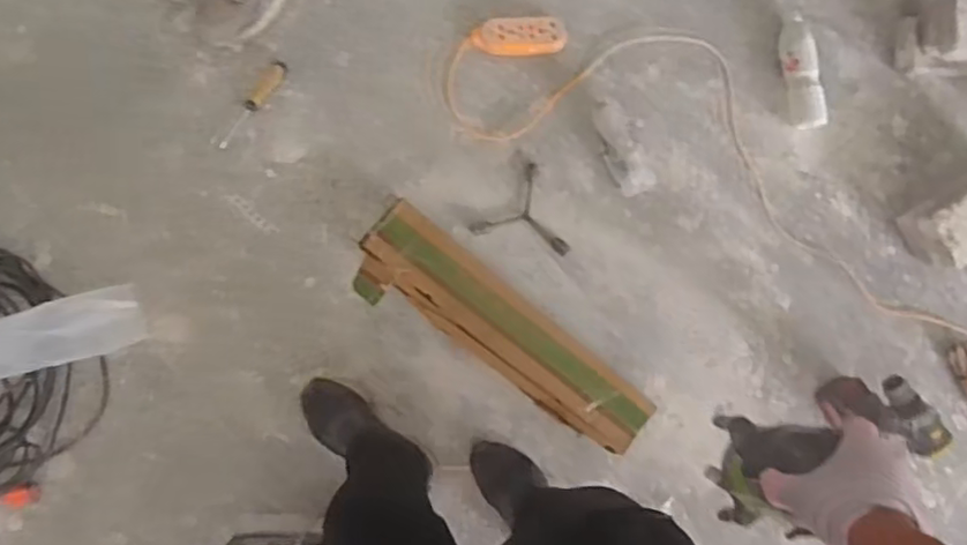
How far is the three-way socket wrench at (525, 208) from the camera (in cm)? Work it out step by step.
Edge pixels: (536, 164), (473, 233)
True size across the view ≈ 17.8 cm
Size in pixels = √((536 − 473)² + (233 − 164)²) = 93 px
Focal length ≈ 720 px
Depth = focal length × true size ÷ size in pixels = 720 × 17.8 ÷ 93 = 137.8 cm
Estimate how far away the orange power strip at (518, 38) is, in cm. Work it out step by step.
Edge pixels: (469, 39), (567, 34)
True size across the view ≈ 18.8 cm
Size in pixels = √((567 − 469)² + (39 − 34)²) = 98 px
Depth = focal length × true size ÷ size in pixels = 720 × 18.8 ÷ 98 = 138.1 cm
